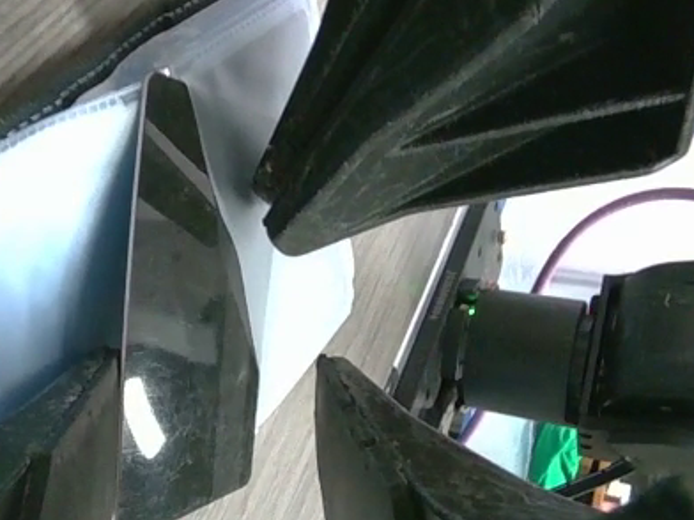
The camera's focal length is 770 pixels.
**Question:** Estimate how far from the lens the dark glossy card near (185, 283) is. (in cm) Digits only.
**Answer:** 14.8

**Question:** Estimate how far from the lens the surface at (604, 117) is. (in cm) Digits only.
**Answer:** 15.2

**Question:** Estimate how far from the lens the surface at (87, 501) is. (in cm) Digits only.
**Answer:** 10.3

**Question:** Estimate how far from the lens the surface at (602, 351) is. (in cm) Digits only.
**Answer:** 36.4

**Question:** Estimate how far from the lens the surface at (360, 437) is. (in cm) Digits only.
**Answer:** 9.7

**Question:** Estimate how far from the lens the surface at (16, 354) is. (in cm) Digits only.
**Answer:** 11.5

